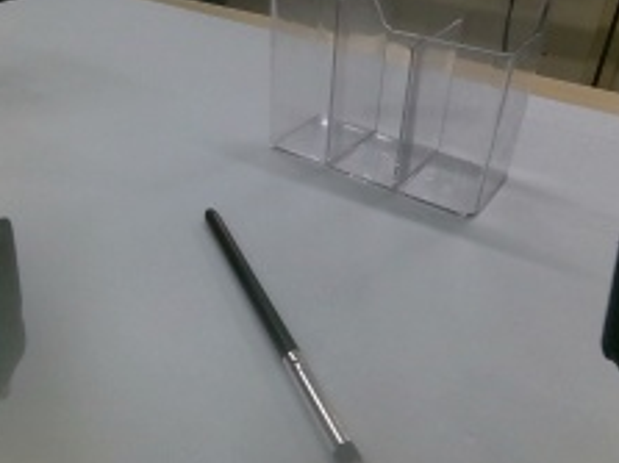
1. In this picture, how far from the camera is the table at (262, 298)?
about 24.3 cm
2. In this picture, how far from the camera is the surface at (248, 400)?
about 20.8 cm
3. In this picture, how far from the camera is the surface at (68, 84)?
about 42.2 cm
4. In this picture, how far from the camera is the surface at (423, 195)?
about 31.3 cm
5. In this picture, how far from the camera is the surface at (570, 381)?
about 22.5 cm
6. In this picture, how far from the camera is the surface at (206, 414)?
about 20.3 cm
